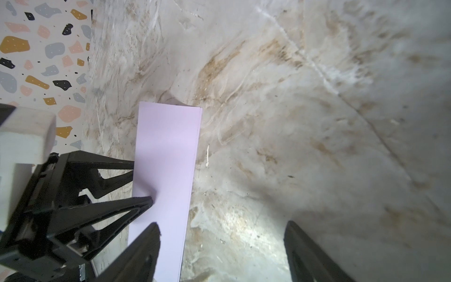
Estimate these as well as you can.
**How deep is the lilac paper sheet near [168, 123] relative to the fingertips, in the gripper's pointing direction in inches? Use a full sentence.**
In the pointing direction, the distance still to close between the jaws and the lilac paper sheet is 4.0 in.

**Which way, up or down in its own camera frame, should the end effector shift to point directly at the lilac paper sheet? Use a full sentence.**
In the camera picture, the vertical way to aim at the lilac paper sheet is up.

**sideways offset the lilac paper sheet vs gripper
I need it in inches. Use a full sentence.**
The side offset from the fingertips to the lilac paper sheet works out to 2.3 in to the left.

